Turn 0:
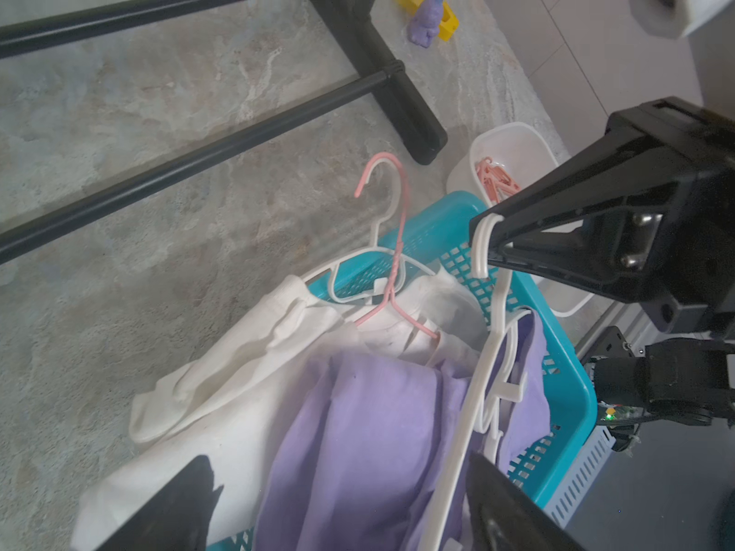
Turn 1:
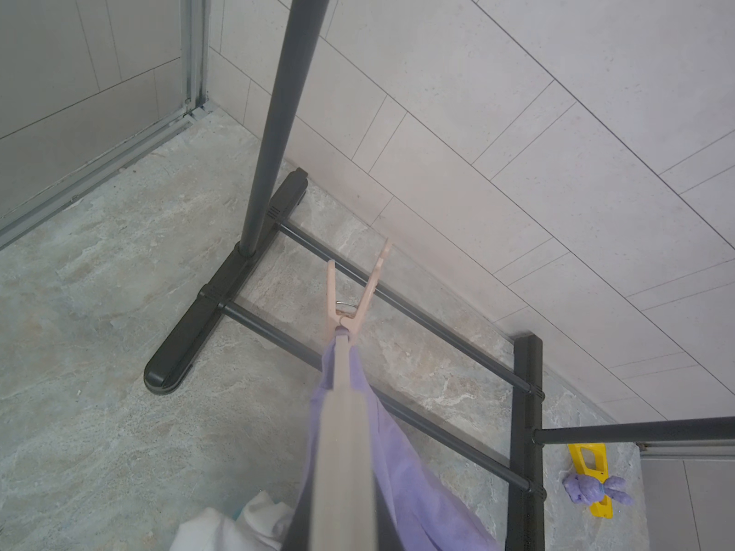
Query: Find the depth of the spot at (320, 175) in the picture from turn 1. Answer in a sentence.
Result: Looking through the camera, the spot at (320, 175) in the picture from turn 1 is about 0.60 m away.
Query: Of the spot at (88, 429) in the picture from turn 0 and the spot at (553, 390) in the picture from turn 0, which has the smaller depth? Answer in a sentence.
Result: Out of the spot at (88, 429) in the picture from turn 0 and the spot at (553, 390) in the picture from turn 0, closest to the camera is the spot at (88, 429) in the picture from turn 0.
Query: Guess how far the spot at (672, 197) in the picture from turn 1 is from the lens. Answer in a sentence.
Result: Along the camera's viewing axis, the spot at (672, 197) in the picture from turn 1 is 0.43 m out.
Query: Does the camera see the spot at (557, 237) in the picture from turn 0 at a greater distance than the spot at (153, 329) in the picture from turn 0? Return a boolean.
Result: false
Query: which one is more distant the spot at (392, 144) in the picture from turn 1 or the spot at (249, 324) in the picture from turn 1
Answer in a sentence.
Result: Ranking the spot at (392, 144) in the picture from turn 1 and the spot at (249, 324) in the picture from turn 1 by depth, the farther comes out as the spot at (392, 144) in the picture from turn 1.
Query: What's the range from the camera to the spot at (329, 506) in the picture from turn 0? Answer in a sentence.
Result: The spot at (329, 506) in the picture from turn 0 is at a depth of 0.15 m.
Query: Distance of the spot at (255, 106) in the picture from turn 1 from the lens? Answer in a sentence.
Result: Measured from the camera, the spot at (255, 106) in the picture from turn 1 is 0.55 m away.
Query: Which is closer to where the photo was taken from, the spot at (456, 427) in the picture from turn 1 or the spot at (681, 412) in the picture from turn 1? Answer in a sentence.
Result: Of the spot at (456, 427) in the picture from turn 1 and the spot at (681, 412) in the picture from turn 1, the one in front from the camera's view is the spot at (456, 427) in the picture from turn 1.
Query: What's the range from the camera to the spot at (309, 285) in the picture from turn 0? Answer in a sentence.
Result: The distance from the camera to the spot at (309, 285) in the picture from turn 0 is 0.22 m.
